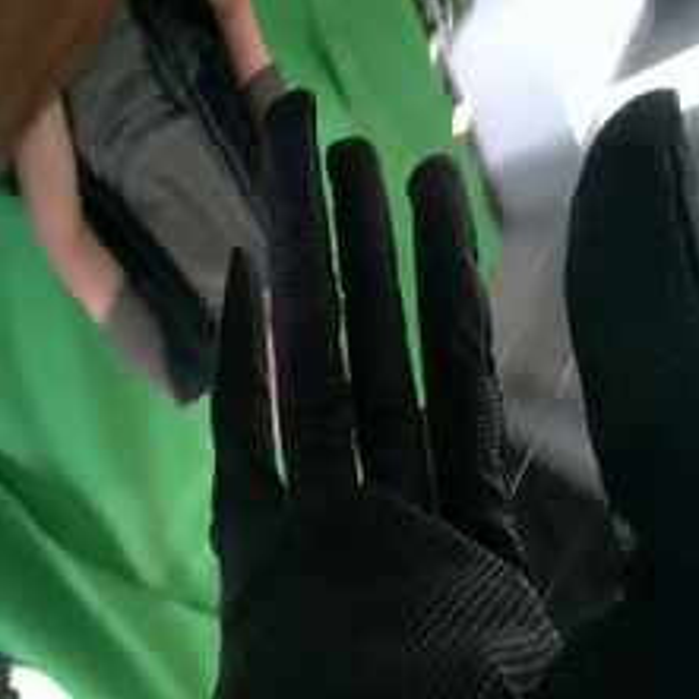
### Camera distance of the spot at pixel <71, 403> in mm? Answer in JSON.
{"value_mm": 1150}

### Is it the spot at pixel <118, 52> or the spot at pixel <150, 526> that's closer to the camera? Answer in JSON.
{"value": "spot at pixel <118, 52>"}

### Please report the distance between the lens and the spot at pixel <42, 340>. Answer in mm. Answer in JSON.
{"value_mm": 1112}

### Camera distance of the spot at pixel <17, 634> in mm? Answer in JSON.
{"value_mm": 1184}

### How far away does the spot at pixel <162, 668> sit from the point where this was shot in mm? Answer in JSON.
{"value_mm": 1408}

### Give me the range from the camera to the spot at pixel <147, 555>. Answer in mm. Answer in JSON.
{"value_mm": 1310}

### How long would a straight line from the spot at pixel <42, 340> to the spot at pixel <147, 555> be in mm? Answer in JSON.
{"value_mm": 526}

